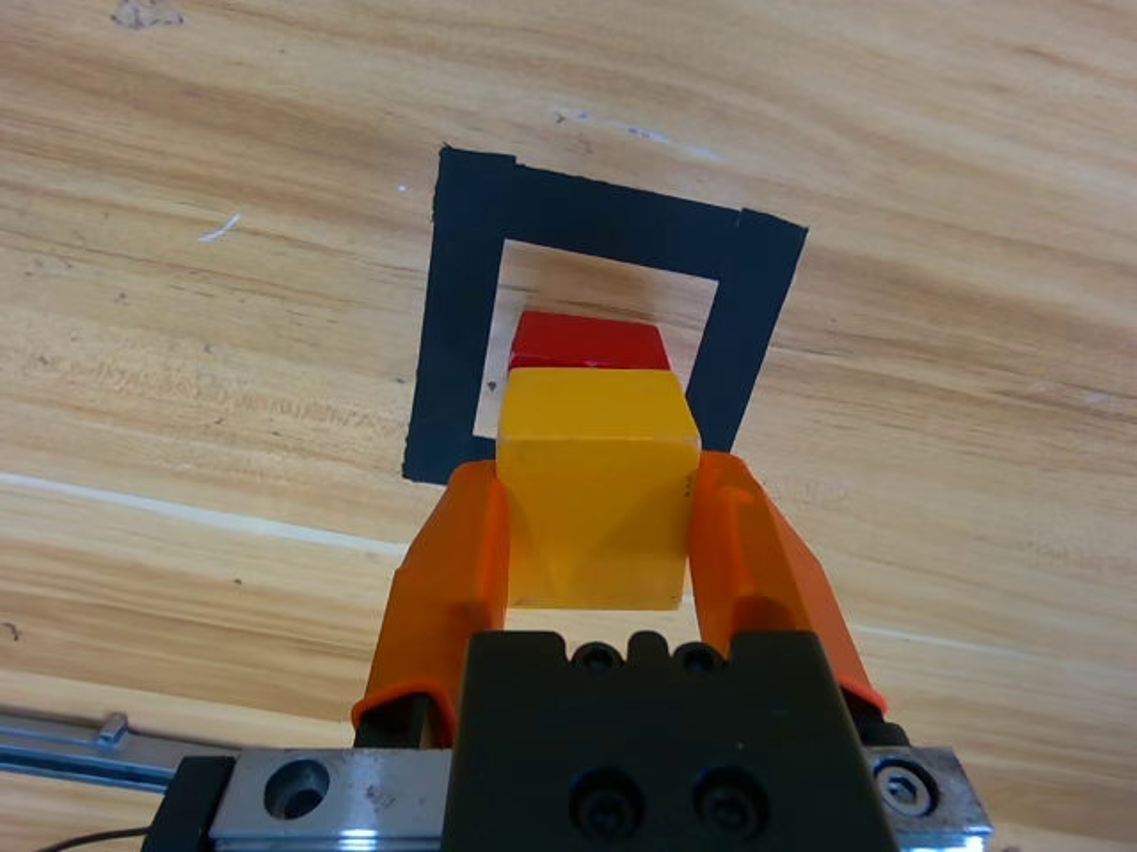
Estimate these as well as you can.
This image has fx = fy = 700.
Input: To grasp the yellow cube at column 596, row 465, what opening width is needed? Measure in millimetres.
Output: 36 mm
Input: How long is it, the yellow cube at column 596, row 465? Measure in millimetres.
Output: 53 mm
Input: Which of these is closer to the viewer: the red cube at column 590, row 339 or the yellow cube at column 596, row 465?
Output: the yellow cube
